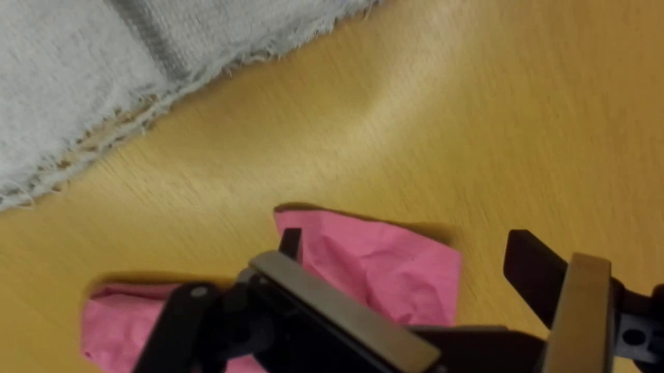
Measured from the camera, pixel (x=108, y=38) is 9.2 in away.
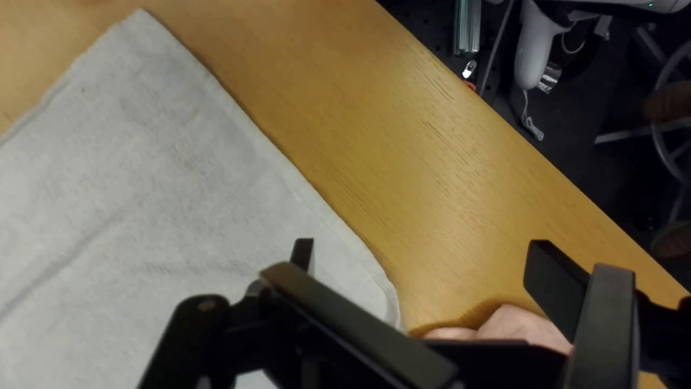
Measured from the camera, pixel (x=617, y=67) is 20.6 in away.
